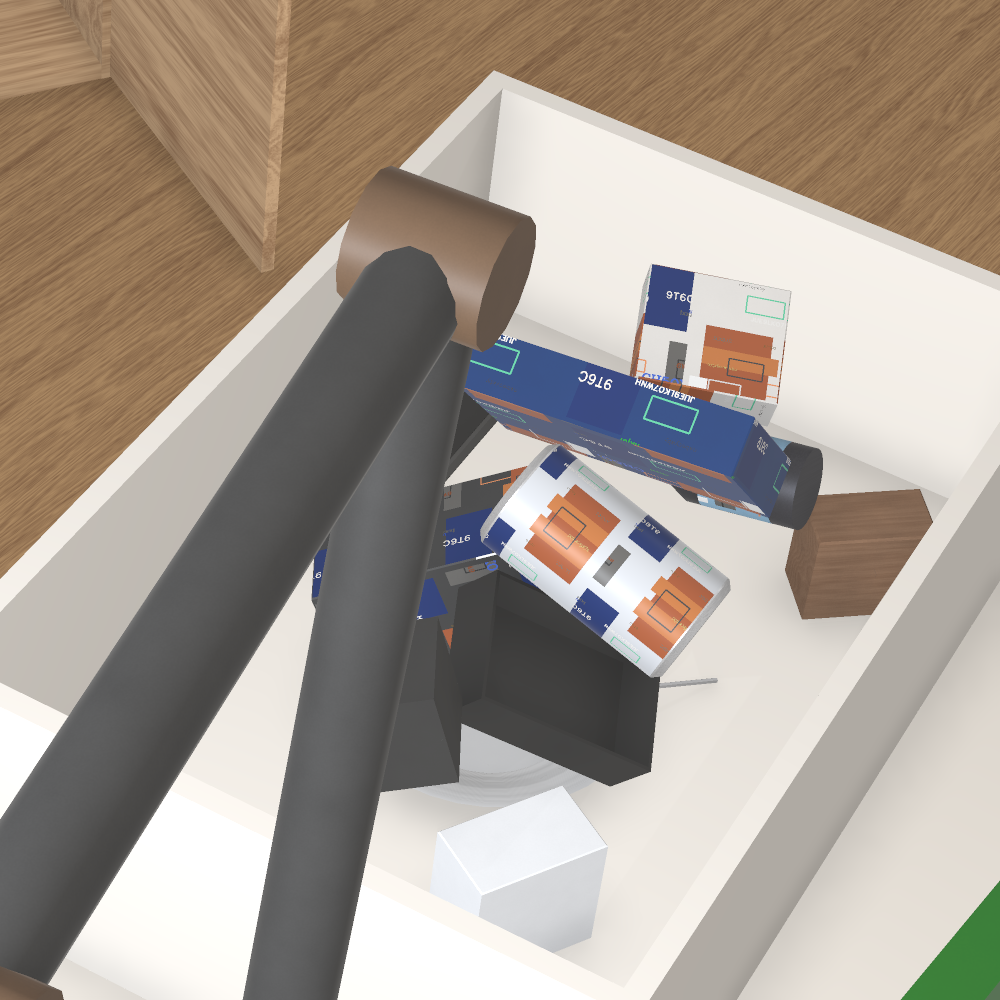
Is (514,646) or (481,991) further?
(514,646)

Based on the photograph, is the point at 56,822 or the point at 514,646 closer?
the point at 56,822

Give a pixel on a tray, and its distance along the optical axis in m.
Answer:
[550, 682], 1.782 m

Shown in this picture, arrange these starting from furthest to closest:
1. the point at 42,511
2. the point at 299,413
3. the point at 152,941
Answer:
the point at 42,511 > the point at 152,941 > the point at 299,413

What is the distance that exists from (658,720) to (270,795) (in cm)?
23.0

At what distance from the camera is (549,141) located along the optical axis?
201.7cm

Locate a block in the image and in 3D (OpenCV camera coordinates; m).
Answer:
(854, 550), at (0.205, 0.029, 1.907)

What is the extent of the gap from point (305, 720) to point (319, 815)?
0.143 ft

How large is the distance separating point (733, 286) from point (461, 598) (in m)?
0.27

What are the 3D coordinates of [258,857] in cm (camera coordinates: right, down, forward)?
(-11.6, 17.1, 157.8)

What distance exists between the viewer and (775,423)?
206.5 cm

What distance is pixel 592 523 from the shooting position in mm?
1699

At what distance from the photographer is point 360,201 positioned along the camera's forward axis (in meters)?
1.21

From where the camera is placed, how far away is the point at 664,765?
6.066 feet

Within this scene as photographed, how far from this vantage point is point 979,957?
3.330 ft

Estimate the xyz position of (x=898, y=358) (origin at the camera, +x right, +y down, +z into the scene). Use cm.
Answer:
(24.0, -8.5, 198.4)

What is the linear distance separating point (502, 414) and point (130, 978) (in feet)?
1.31

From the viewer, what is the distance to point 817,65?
3581 millimetres

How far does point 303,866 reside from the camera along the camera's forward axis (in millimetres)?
1362
